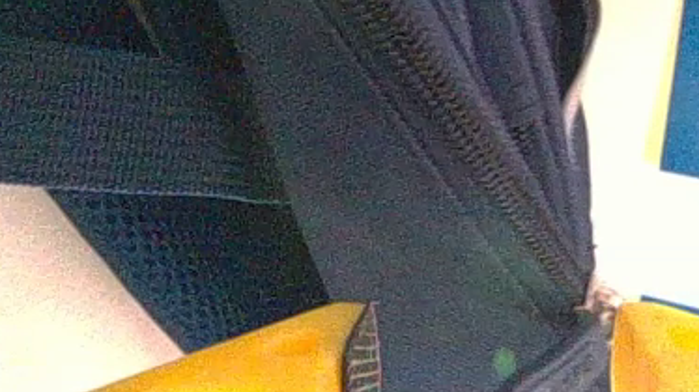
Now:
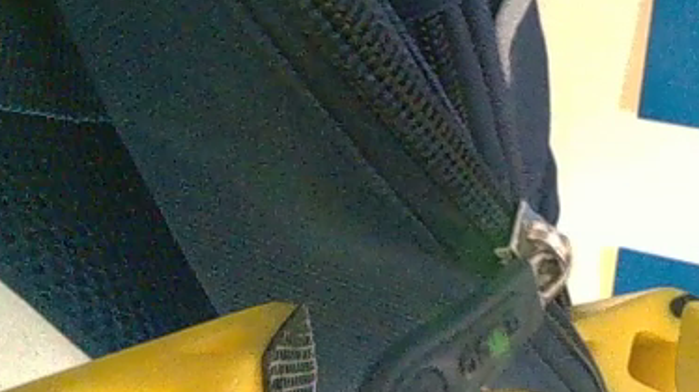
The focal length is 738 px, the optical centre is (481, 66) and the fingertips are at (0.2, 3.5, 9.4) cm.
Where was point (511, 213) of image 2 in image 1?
[583, 278]
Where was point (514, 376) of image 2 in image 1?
out of view
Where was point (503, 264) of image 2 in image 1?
[581, 318]
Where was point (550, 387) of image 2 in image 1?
out of view
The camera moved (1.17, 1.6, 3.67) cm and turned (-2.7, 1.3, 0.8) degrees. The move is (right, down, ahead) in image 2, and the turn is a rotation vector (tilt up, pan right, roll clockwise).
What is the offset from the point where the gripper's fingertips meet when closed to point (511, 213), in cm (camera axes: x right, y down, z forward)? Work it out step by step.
Match in image 1: (583, 278)
Lens distortion: small
Corrected for the turn = (583, 278) rotated by (2.7, -1.3, -0.8) degrees = (568, 239)
Parallax in x = 568 - 511 = 57 px
Pixels from centre = 568 - 481 = 87 px
Depth = (focal length · move right - pixels from centre · move ahead) / parallax = (738 · 1.17 - 87 · 3.67) / 57 = (863.46 - 319.29) / 57 = 544.17 / 57 = 9.5 cm
Right of the camera = (x - centre x) · depth / focal length = (511 - 481) · 9.5 / 738 = 0.4 cm
Down from the camera = (y - centre y) · depth / focal length = (213 - 66) · 9.5 / 738 = 1.9 cm
From the fingertips = (right, down, depth) - fingertips = (0.4, 1.9, 9.5) - (0.2, 3.5, 9.4) = (0.2, -1.6, 0.1) cm
Between the fingers? maybe
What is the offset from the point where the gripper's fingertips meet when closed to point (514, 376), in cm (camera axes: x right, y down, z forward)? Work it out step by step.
Match in image 1: out of view, so can't triangulate
Depth by eye ≈ 13.3 cm
Right of the camera = (x - centre x) · depth / focal length = (514 - 481) · 13.3 / 738 = 0.6 cm
Down from the camera = (y - centre y) · depth / focal length = (376 - 66) · 13.3 / 738 = 5.6 cm
From the fingertips = (right, down, depth) - fingertips = (0.6, 5.6, 13.3) - (0.2, 3.5, 9.4) = (0.4, 2.1, 3.9) cm
Between the fingers? no
